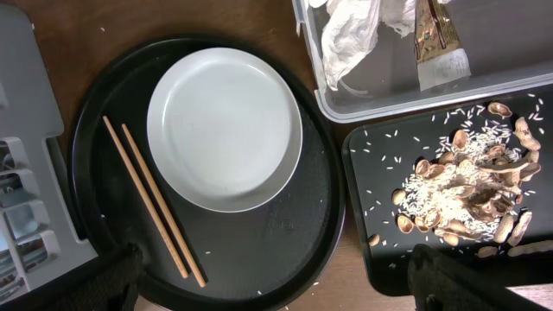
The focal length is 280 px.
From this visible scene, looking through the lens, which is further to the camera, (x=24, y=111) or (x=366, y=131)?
(x=24, y=111)

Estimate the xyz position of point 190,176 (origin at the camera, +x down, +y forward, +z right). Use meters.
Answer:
(0.028, 0.353, -0.105)

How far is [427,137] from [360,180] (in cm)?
8.2

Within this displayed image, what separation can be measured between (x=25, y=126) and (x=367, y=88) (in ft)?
1.330

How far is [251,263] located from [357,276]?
0.431 feet

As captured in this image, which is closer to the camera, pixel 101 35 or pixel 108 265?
pixel 108 265

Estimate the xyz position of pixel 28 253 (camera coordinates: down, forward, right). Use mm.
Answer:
(116, 325, -288)

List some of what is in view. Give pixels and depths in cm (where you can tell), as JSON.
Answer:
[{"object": "brown wrapper", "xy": [436, 39], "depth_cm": 21.8}, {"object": "crumpled napkin", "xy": [350, 34], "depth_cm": 27.5}, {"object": "white plate", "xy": [225, 130], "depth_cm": 33.5}, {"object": "black rectangular tray", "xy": [366, 173], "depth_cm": 31.5}, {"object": "clear tub", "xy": [389, 91]}]

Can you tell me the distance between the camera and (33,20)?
36.8 centimetres

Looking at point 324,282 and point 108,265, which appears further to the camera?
point 324,282

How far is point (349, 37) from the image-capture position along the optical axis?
0.901 ft

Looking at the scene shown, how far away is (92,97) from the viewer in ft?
1.149

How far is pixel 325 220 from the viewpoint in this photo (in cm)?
32.9

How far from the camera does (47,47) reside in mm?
371

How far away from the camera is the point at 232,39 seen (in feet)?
0.999

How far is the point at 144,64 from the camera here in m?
0.340

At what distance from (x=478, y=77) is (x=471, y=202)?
5.07 inches

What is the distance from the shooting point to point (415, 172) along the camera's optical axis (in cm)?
30.4
